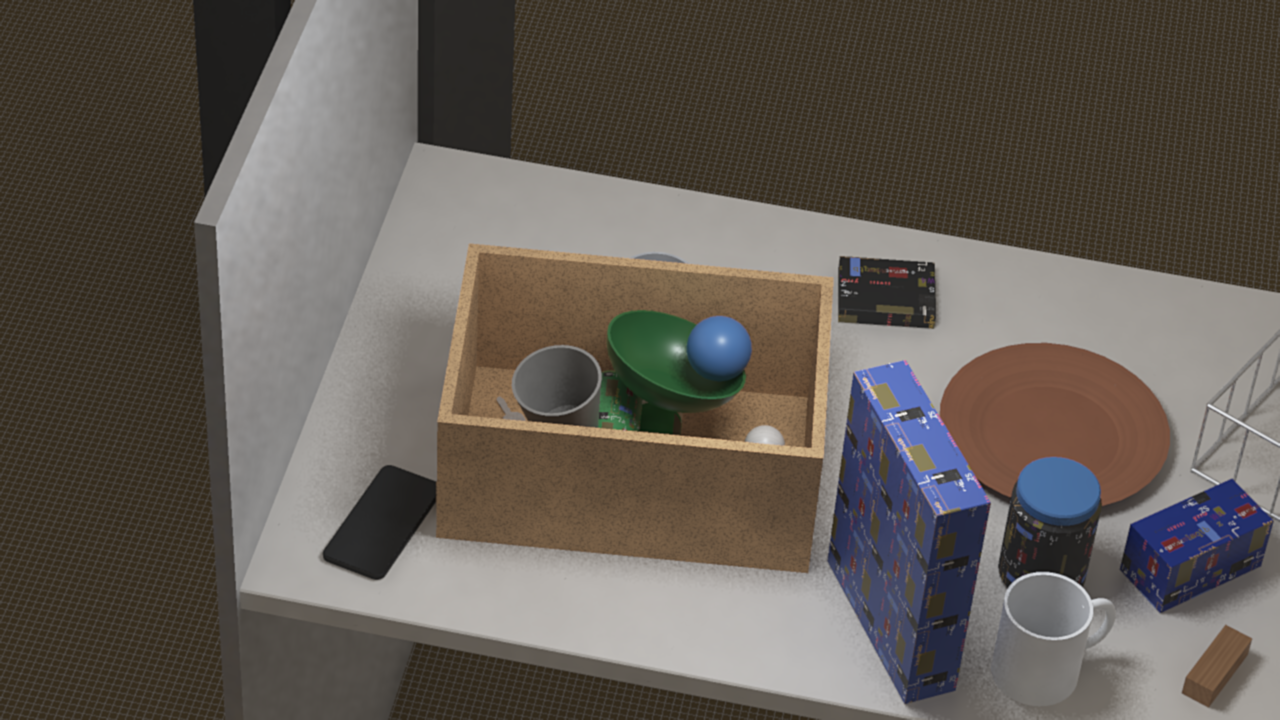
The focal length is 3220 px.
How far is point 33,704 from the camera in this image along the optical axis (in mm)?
4235

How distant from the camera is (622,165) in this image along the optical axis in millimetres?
5055

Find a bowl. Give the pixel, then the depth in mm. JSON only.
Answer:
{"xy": [663, 363], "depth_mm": 3341}

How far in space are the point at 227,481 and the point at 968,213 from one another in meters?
2.154

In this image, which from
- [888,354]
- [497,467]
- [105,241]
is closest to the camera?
[497,467]

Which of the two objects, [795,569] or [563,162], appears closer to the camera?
[795,569]

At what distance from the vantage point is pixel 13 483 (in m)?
4.511

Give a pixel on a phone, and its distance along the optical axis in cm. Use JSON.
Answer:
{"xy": [382, 522], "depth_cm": 328.1}

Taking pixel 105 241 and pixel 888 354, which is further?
pixel 105 241

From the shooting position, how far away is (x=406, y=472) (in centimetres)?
333.2

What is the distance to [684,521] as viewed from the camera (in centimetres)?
323.4

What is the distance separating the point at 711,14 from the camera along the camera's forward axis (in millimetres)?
5334

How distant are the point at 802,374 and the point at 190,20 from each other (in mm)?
2119

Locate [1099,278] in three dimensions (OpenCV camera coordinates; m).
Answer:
(0.514, -0.091, 3.608)

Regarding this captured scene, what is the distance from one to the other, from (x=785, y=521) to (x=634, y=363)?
0.789 ft

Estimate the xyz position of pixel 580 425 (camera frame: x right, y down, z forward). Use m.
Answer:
(-0.059, 0.065, 3.209)

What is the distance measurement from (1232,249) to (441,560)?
2.092 m

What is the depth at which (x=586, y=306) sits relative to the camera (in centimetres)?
337.9

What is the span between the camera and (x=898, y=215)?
16.419 ft
